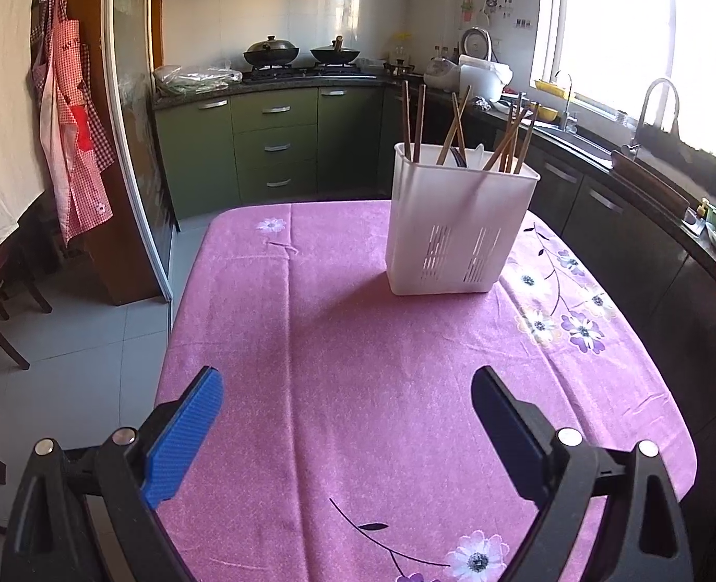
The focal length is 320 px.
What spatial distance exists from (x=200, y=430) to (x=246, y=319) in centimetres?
24.7

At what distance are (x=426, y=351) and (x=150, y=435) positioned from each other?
0.277 metres

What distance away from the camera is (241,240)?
16.98 inches

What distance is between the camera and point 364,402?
269 mm

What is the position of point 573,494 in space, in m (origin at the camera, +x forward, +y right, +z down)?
(0.048, 0.048, 0.045)

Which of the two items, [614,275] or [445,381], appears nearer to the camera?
[445,381]

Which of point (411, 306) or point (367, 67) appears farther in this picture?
point (367, 67)

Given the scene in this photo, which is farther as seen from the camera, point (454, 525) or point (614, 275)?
point (614, 275)

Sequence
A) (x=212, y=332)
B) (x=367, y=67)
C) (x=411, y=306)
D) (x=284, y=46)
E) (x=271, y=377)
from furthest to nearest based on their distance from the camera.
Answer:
(x=367, y=67) → (x=284, y=46) → (x=411, y=306) → (x=212, y=332) → (x=271, y=377)

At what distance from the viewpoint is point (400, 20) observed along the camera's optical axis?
5.779 feet

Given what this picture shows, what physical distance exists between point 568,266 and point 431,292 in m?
0.271

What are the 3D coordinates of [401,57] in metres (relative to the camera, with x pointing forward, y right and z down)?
(1.843, 0.330, -1.671)

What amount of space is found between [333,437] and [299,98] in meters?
1.722

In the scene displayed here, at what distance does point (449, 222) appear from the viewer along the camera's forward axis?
300mm

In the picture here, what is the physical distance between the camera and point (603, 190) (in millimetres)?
706

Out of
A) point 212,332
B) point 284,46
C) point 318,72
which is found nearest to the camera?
point 212,332

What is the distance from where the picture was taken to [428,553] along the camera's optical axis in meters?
0.172

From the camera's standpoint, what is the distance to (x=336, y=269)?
397 millimetres

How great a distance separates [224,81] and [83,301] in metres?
1.404

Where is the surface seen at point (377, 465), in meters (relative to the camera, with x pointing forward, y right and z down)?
(0.227, 0.016, 0.138)

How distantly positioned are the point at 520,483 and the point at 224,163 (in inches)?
73.00

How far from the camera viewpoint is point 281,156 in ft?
5.517

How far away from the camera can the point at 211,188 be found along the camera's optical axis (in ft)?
5.350
